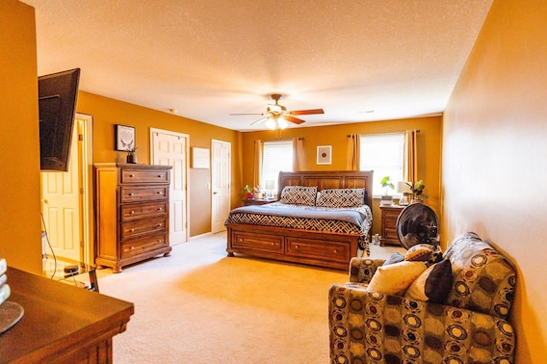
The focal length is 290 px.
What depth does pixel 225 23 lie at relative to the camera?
2106 millimetres

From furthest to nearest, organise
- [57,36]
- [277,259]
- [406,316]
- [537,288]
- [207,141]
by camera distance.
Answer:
[207,141], [277,259], [57,36], [406,316], [537,288]

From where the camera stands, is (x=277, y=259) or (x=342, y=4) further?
(x=277, y=259)

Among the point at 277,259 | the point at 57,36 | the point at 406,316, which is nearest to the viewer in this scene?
the point at 406,316

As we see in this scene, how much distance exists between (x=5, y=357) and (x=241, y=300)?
2557 millimetres

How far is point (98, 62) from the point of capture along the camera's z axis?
2771 mm

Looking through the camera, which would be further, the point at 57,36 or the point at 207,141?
the point at 207,141

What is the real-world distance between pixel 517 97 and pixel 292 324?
2160 mm

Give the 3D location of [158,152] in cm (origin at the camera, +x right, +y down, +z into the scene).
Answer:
(-197, -50, 490)

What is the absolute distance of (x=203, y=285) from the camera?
3260 mm

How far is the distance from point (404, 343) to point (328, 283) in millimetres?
1864

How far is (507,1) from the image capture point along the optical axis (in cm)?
159

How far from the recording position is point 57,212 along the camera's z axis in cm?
409

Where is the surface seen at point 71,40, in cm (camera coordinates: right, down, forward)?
(-165, -115, 233)

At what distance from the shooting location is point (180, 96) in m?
4.02

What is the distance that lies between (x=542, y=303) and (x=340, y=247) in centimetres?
272

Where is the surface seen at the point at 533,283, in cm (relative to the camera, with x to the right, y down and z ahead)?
(108, 42, 123)

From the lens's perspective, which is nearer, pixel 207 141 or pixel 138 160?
pixel 138 160

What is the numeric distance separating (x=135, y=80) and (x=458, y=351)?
3.72 meters

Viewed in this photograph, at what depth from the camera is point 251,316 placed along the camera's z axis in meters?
2.56

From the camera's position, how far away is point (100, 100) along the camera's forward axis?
396 cm

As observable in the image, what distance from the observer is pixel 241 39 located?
2356mm

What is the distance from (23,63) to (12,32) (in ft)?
0.60
